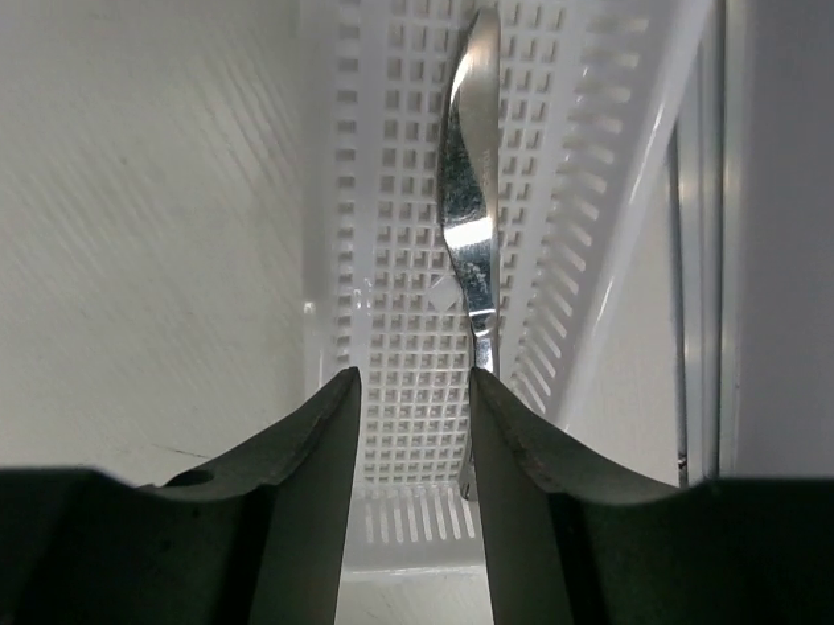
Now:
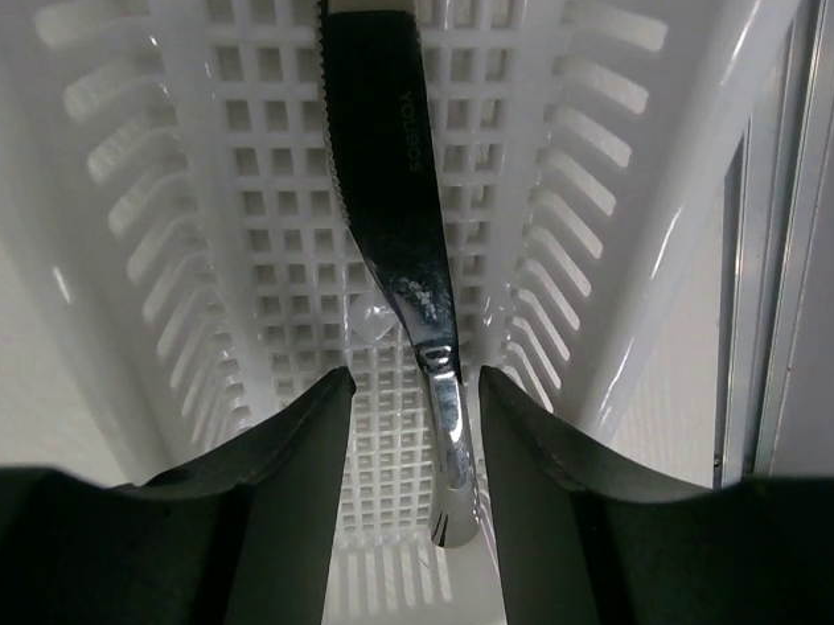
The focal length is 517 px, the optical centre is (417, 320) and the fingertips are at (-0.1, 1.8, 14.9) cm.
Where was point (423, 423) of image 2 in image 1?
[465, 381]
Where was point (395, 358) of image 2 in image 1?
[453, 325]
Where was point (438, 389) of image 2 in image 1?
[481, 345]
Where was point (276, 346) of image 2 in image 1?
[378, 311]
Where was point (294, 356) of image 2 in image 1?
[388, 318]
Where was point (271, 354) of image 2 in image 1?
[373, 317]
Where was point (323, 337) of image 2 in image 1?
[409, 305]
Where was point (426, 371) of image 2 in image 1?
[475, 332]
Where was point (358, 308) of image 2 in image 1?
[436, 285]
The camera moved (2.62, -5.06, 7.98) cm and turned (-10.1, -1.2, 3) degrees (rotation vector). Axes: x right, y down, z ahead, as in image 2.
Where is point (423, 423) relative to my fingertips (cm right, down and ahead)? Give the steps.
In image 1: (465, 381)
Lens distortion: small
Corrected for the turn = (465, 381) rotated by (10.1, 1.2, -3) degrees = (476, 287)
Parallax in y = 287 - 423 = -136 px
Pixels from centre = 287 - 320 = -33 px
Depth = (focal length * move down - pixels from centre * move ahead) / parallax = (517 * (-5.06) - (-33) * 7.98) / (-136) = (-2616.02 - (-263.34)) / (-136) = -2352.68 / (-136) = 17.3 cm
Right of the camera = (x - centre x) * depth / focal length = (423 - 417) * 17.3 / 517 = 0.2 cm
Down from the camera = (y - centre y) * depth / focal length = (423 - 320) * 17.3 / 517 = 3.4 cm
Offset = (right, down, depth) - fingertips = (0.2, 3.4, 17.3) - (-0.1, 1.8, 14.9) = (0.3, 1.6, 2.4) cm
Between the fingers? no
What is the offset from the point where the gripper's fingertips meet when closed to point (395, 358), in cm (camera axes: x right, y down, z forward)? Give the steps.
In image 1: (453, 325)
Lens distortion: small
Corrected for the turn = (453, 325) rotated by (10.1, 1.2, -3) degrees = (462, 231)
Parallax in y = 231 - 358 = -127 px
Pixels from centre = 231 - 320 = -89 px
Depth = (focal length * move down - pixels from centre * move ahead) / parallax = (517 * (-5.06) - (-89) * 7.98) / (-127) = (-2616.02 - (-710.22)) / (-127) = -1905.8 / (-127) = 15.0 cm
Right of the camera = (x - centre x) * depth / focal length = (395 - 417) * 15.0 / 517 = -0.6 cm
Down from the camera = (y - centre y) * depth / focal length = (358 - 320) * 15.0 / 517 = 1.1 cm
Offset = (right, down, depth) - fingertips = (-0.6, 1.1, 15.0) - (-0.1, 1.8, 14.9) = (-0.5, -0.7, 0.1) cm
Between the fingers? maybe
